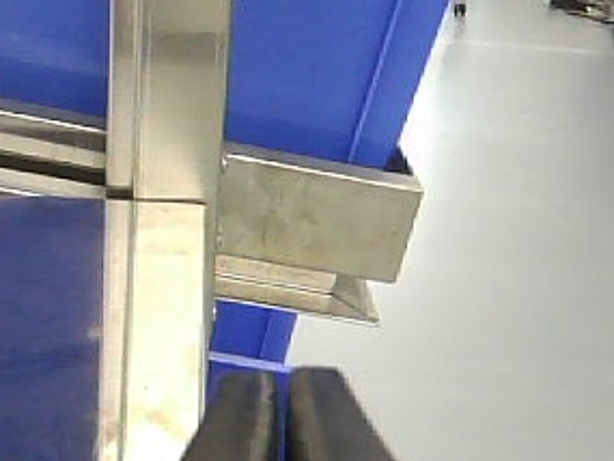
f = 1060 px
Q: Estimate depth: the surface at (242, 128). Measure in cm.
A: 72.0 centimeters
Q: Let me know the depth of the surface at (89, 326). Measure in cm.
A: 48.3 centimeters
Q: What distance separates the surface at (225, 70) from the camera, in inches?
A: 23.2 inches
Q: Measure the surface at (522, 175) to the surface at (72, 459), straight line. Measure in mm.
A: 2801 millimeters
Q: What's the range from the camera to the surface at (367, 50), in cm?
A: 70.6 centimeters
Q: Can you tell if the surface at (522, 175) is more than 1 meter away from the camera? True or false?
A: true
